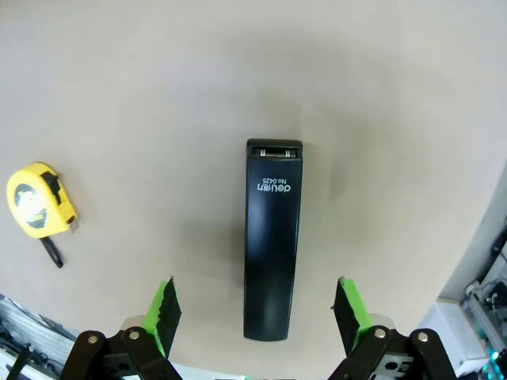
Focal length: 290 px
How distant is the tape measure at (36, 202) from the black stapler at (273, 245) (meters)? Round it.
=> 0.18 meters
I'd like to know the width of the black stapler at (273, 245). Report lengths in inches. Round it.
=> Looks like 1 inch.
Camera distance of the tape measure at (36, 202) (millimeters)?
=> About 171 millimeters from the camera.
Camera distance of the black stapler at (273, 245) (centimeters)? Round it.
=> Looks like 15 centimeters.
